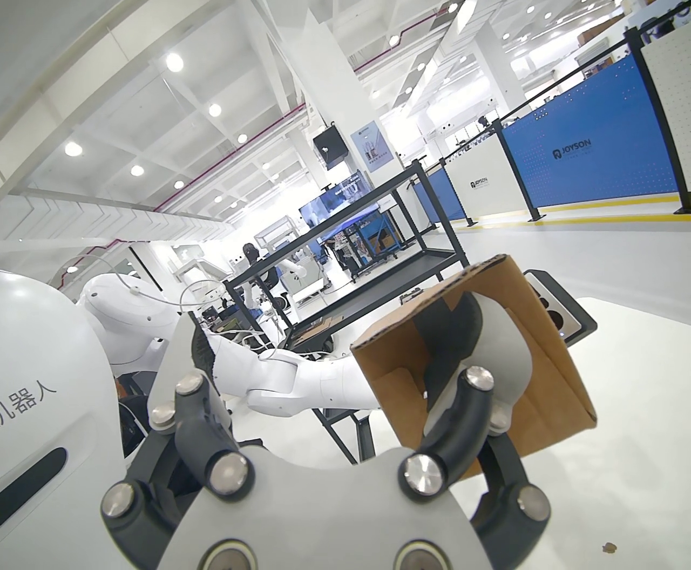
Input: What's the z-distance of the spot at pixel x=368, y=509 from the camera?
Output: 5.2 cm, roughly.
Input: What's the z-distance of the spot at pixel x=571, y=505 from the camera?
Output: 29.5 cm, roughly.
Input: What's the z-distance of the spot at pixel x=590, y=508 from the camera?
Output: 28.0 cm, roughly.
Input: What's the z-distance of the spot at pixel x=43, y=337 from the camera?
Output: 20.3 cm, roughly.
Input: What's the z-distance of the spot at pixel x=593, y=140 from the camera?
Output: 182.8 cm, roughly.
Input: What's the z-distance of the spot at pixel x=516, y=198 from the camera?
Output: 278.1 cm, roughly.
